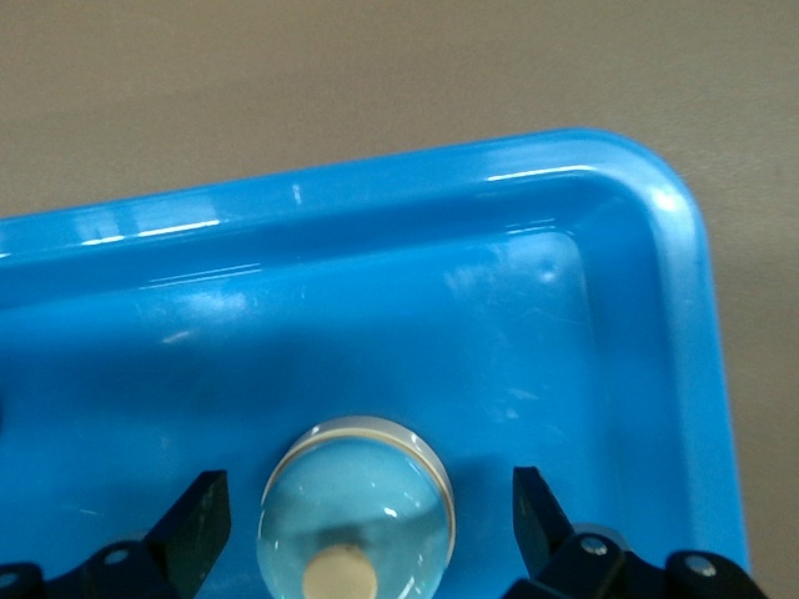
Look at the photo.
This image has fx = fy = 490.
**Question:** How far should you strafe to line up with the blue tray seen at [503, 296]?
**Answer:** right: 4.5 cm

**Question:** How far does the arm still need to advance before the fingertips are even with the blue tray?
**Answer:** 0.7 cm

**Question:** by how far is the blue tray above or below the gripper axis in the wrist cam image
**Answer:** up: 6.1 cm

